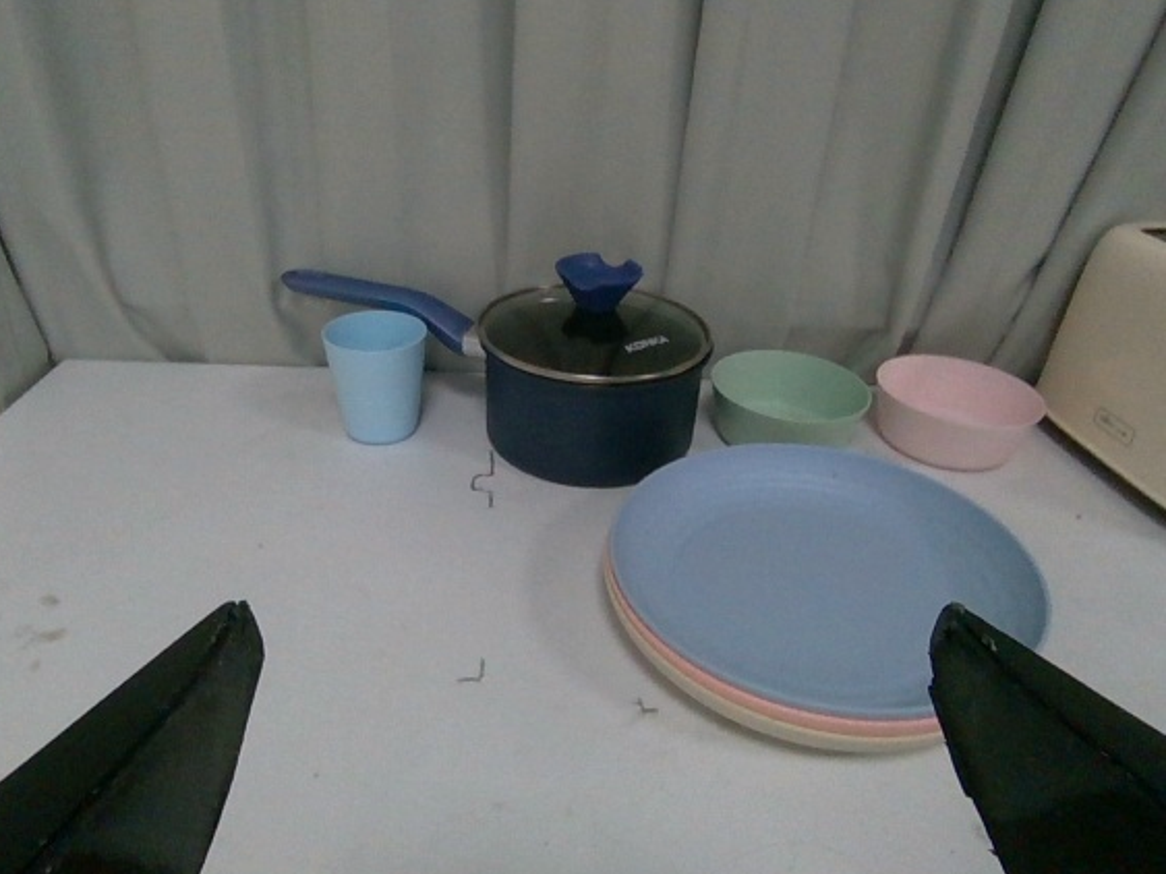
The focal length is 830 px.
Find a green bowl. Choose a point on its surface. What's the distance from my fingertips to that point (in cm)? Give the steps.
Where the fingertips would meet: pixel (574, 611), depth ≈ 10.2 cm
Green bowl: pixel (777, 394), depth ≈ 68.0 cm
Ahead = object depth − fingertip depth = 68.0 − 10.2 = 57.8 cm
Right of the fingertips ≈ 21.8 cm
Down from the fingertips ≈ -5.6 cm
Distance = √(ahead² + right² + down²) = √(57.8² + 21.8² + (-5.6)²) = 62.0 cm
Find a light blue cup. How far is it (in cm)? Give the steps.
Pixel: (371, 346)
Edge pixels: (374, 311), (374, 444)
Size in the image = 444 − 311 = 133 px
Actual size ≈ 10.2 cm
Depth = focal length × actual size ÷ size in the image = 830 × 10.2 ÷ 133 = 63.7 cm
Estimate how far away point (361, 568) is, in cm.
50.6
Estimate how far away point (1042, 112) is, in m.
0.577
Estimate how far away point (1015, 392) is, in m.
0.647
